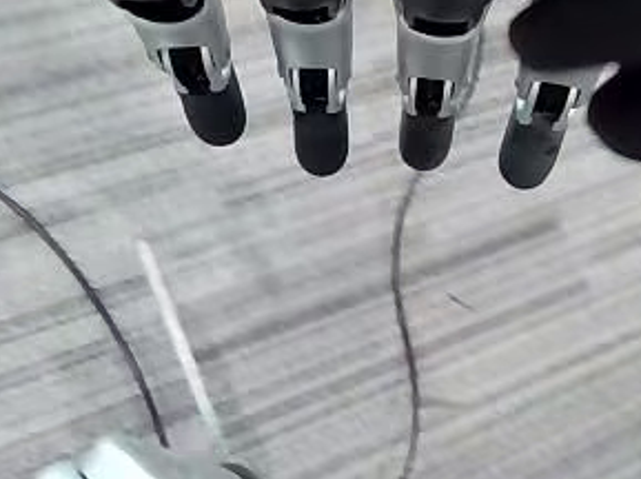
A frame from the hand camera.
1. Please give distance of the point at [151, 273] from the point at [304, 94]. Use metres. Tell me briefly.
Going straight from the point at [151, 273] to the point at [304, 94] covers 0.465 m.
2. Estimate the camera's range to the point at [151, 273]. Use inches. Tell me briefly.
The point at [151, 273] lies at roughly 24.4 in from the camera.
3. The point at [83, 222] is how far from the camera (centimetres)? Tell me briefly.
The point at [83, 222] appears at a camera distance of 62.3 cm.
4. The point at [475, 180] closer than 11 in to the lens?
nope
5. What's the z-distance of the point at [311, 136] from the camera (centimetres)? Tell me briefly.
The camera sees the point at [311, 136] at a depth of 19.9 cm.
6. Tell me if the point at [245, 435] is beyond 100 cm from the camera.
nope
